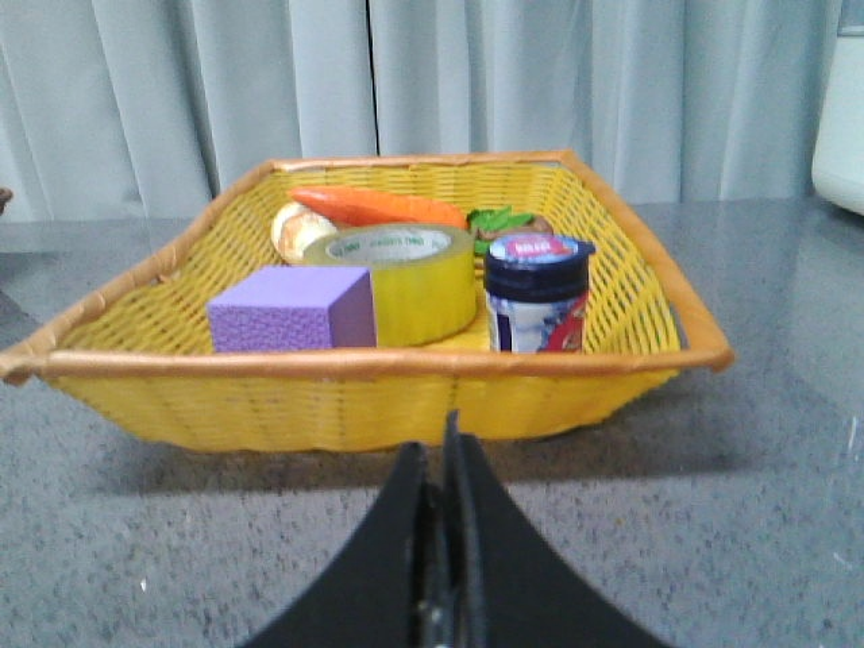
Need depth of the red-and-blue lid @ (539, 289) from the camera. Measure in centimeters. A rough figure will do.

28

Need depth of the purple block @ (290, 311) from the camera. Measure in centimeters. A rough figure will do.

29

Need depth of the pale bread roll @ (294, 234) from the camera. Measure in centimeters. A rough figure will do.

50

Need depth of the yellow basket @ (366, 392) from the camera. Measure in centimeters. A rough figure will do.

26

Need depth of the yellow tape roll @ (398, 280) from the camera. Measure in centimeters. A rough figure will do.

38

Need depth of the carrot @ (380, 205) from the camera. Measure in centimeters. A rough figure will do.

51

